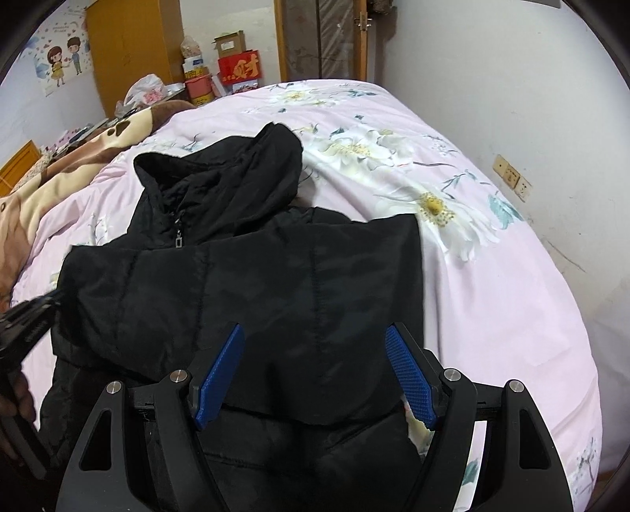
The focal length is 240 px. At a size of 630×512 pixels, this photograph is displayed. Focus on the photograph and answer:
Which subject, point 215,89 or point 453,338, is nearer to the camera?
point 453,338

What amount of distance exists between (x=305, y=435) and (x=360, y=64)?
7.104 ft

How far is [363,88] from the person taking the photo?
0.689 metres

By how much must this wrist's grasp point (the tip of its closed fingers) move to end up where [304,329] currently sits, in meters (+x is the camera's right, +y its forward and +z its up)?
(-0.007, 0.036, -0.008)

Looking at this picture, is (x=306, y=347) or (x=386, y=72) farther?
(x=386, y=72)

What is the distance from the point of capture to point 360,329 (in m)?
0.164

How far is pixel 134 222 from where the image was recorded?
0.308 meters

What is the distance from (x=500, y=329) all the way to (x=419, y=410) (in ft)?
0.617

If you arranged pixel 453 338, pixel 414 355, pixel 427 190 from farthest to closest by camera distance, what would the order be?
pixel 427 190 → pixel 453 338 → pixel 414 355

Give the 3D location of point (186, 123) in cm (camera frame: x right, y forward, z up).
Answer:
(-45.1, 66.8, 50.3)

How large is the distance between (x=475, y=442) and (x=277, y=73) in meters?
2.826

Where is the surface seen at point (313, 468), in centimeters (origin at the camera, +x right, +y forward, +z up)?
(0.0, 13.6, -15.3)

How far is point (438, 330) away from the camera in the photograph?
0.204m

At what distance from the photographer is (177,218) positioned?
0.925ft

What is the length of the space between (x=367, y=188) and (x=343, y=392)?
0.875ft

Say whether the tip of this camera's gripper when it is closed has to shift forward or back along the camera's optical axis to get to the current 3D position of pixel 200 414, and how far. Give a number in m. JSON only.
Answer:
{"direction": "back", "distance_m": 0.071}

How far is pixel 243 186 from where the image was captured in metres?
0.282

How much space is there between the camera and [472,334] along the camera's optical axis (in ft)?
0.623

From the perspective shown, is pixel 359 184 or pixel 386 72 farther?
pixel 386 72

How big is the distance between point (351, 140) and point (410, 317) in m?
0.367

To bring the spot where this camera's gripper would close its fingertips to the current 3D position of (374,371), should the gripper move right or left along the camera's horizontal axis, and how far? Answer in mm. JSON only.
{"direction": "right", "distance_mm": 42}

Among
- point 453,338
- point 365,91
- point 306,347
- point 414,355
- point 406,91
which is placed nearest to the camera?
point 414,355

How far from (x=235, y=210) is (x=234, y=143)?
0.676ft

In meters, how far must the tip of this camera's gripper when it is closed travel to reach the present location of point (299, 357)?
0.041

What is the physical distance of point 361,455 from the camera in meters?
0.141

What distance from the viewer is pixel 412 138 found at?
0.379 m

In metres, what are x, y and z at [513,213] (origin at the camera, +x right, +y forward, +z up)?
(0.287, 0.254, 0.074)
